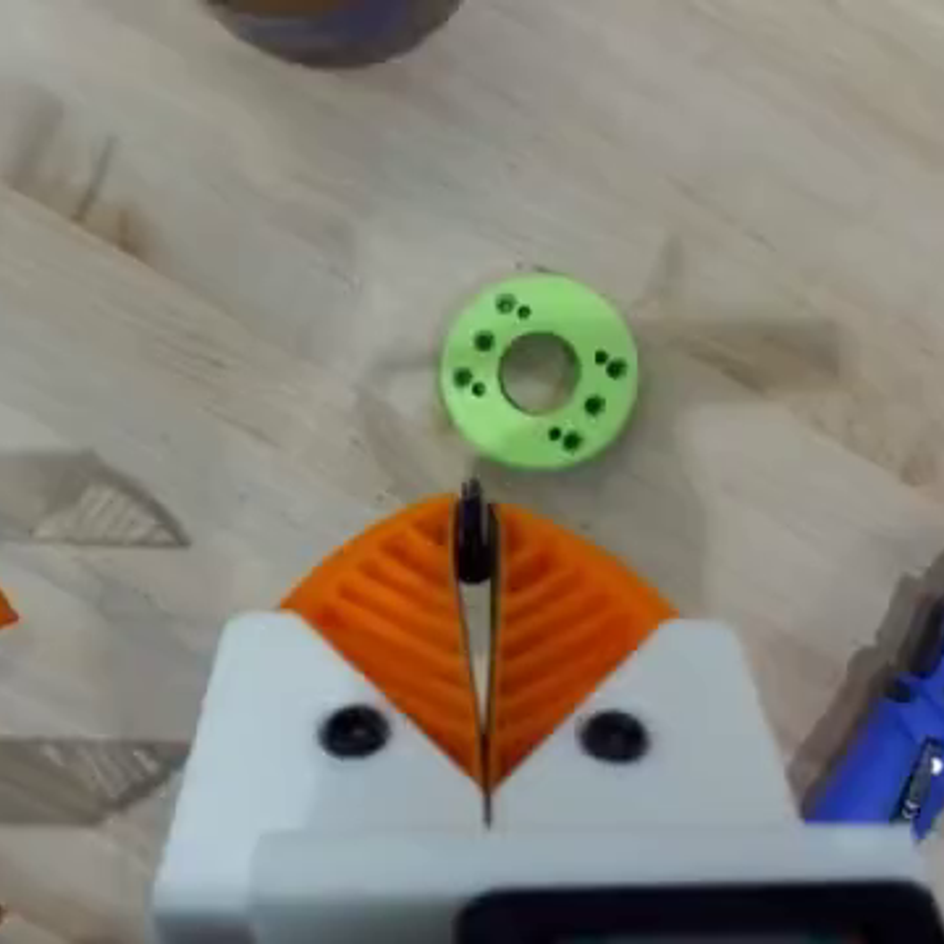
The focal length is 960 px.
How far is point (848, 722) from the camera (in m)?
0.460
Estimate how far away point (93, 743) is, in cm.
46.6
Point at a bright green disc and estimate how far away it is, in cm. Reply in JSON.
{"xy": [533, 302], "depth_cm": 42.5}
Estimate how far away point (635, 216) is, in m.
0.441
